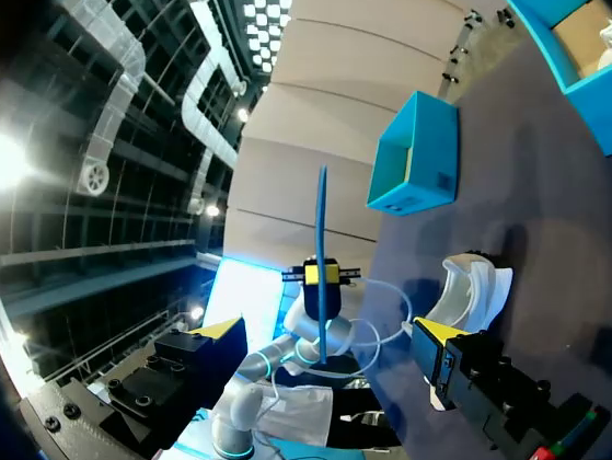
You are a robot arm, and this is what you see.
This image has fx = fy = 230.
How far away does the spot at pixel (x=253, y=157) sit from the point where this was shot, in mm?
1978 mm.

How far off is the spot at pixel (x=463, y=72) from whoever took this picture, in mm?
1513 mm.

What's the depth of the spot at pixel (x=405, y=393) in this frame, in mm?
451 mm.

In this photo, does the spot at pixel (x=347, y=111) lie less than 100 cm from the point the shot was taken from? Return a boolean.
False

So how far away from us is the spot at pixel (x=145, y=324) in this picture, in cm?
440.9 cm.

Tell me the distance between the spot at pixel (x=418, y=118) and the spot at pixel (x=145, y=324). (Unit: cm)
643.8 cm.

